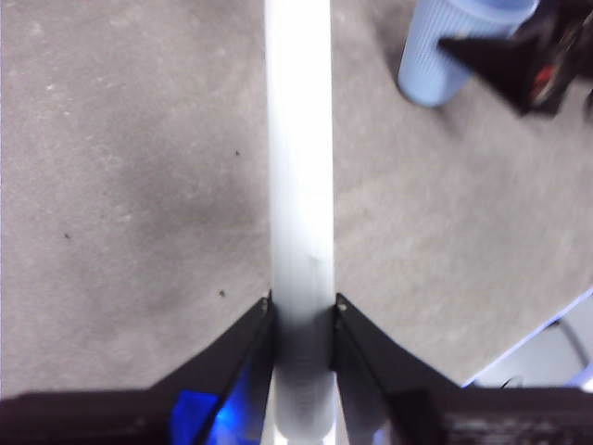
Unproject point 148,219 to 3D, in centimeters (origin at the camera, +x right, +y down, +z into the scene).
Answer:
(-12.2, -0.3, 33.2)

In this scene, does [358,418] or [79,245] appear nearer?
[358,418]

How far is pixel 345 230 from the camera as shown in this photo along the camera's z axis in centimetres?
35.1

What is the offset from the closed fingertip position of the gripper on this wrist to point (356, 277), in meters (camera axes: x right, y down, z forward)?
(0.042, 0.017, 0.206)

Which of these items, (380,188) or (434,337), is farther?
(380,188)

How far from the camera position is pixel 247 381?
0.095 metres

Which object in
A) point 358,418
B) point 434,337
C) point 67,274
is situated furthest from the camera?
point 434,337

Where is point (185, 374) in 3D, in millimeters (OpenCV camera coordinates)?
(-24, 30, 84)

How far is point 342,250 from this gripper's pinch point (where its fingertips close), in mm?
215

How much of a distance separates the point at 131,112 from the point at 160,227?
0.357ft

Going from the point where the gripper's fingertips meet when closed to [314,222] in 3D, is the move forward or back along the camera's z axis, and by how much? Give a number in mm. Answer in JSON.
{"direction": "back", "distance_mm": 19}

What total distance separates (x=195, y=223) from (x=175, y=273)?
0.042m

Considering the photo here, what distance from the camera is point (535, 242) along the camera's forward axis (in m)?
0.373

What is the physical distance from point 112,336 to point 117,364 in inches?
0.79

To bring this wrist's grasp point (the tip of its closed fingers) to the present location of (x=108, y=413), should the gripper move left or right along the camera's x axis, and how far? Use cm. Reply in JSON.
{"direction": "left", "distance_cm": 2.5}

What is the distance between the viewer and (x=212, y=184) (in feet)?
1.144

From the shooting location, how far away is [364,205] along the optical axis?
36.2cm

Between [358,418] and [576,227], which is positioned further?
[576,227]

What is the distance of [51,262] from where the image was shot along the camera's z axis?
31.2 cm

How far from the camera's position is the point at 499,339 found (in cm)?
33.8

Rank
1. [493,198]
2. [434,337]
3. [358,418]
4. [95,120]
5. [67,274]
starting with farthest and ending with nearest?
[493,198] → [95,120] → [434,337] → [67,274] → [358,418]

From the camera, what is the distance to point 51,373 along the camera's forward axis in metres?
0.288

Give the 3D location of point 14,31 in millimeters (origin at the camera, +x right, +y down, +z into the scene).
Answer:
(-258, -172, 374)

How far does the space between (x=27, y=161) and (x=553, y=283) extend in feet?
1.459

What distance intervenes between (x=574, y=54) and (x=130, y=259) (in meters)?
0.342

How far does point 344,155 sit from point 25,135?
264 mm

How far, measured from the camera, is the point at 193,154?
1.166ft
